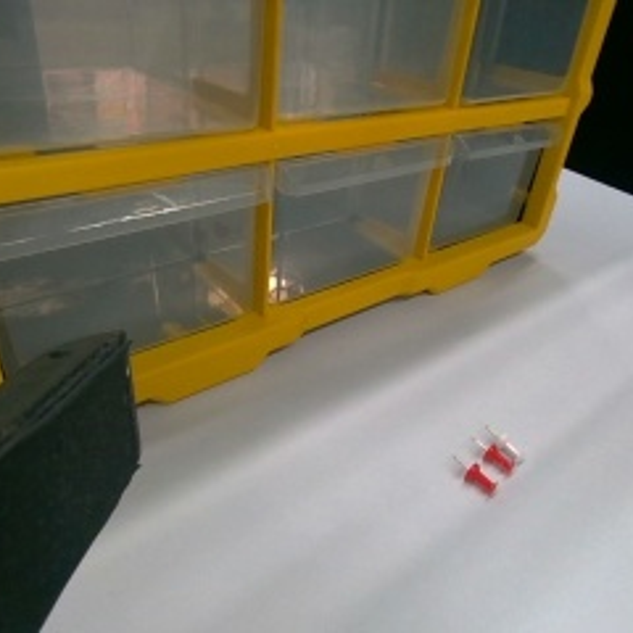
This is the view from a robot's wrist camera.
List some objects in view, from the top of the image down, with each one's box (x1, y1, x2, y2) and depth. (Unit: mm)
- red push pin: [472, 438, 514, 475]; 264 mm
- red push pin: [454, 456, 498, 496]; 254 mm

